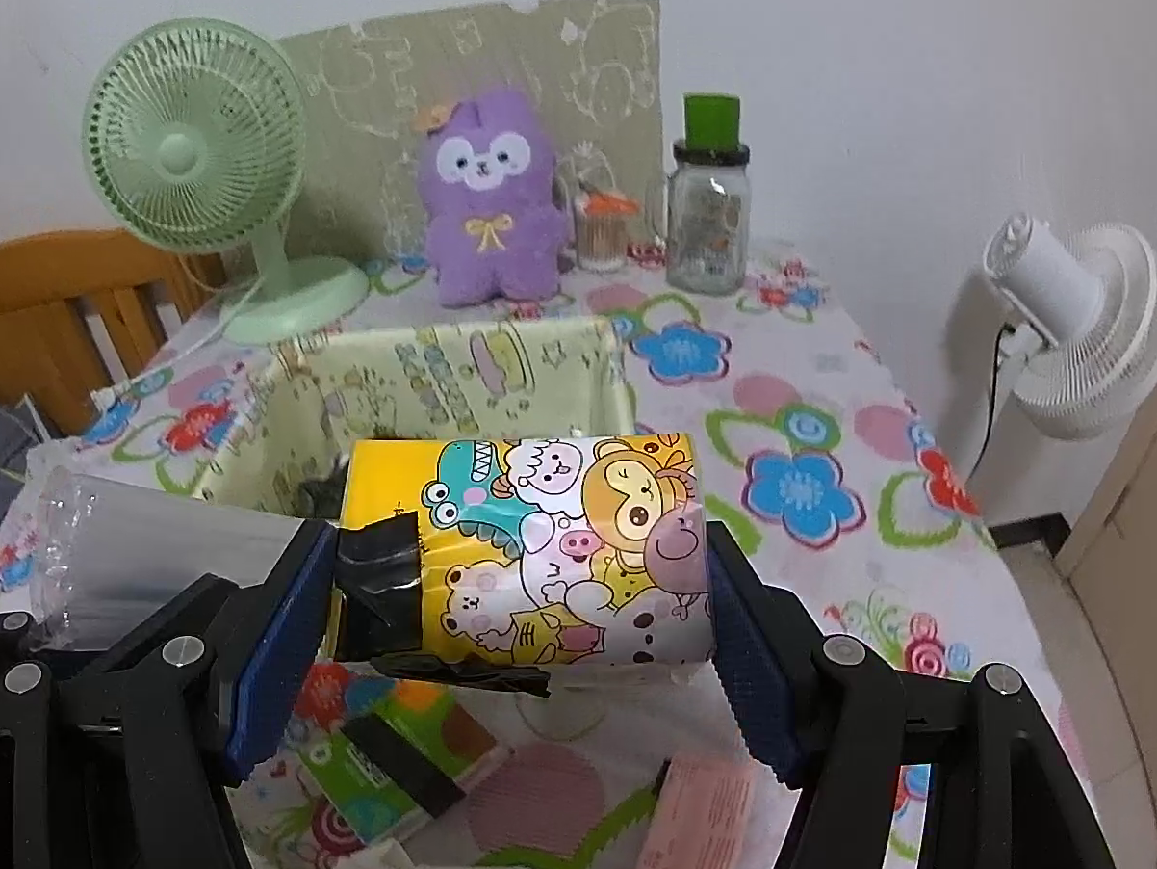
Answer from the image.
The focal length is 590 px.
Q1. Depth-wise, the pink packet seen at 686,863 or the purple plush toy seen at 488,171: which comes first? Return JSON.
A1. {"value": "pink packet"}

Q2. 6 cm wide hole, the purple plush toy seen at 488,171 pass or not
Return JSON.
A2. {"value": false}

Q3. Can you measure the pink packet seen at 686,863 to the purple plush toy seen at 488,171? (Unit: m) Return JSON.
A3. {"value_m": 0.54}

